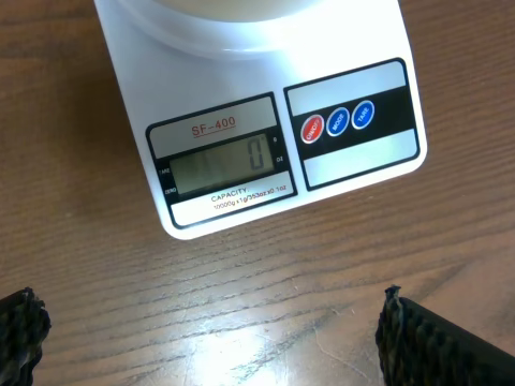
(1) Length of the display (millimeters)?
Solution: Around 52 millimetres long.
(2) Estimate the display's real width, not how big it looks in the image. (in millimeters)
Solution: I'd say 19 millimetres.
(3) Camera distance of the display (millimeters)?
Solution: About 180 millimetres.
